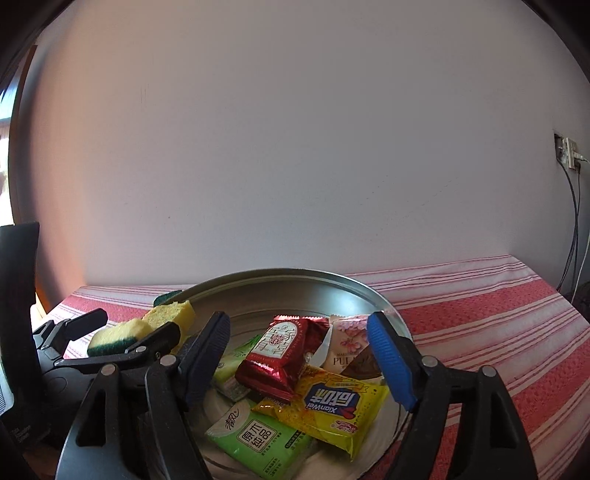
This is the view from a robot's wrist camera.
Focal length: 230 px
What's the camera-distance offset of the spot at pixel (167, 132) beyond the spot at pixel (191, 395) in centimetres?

23.4

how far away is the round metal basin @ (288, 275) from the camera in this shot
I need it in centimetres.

25.6

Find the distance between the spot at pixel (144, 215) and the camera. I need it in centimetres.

36.3

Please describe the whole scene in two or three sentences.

A round metal dish holding red, yellow, green and pink snack packets rests on a table covered with a red and white striped cloth, with yellow and green sponges near its left edge. Black gripper parts, one with a blue pad, extend into the view from the bottom. Behind the table is a plain, pale wall with an electrical outlet and cables on the right.

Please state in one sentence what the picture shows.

The picture shows a robotic gripper positioned over a round metal dish of colourful wrapped snacks on a table with a striped cloth.

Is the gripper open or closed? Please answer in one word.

Open

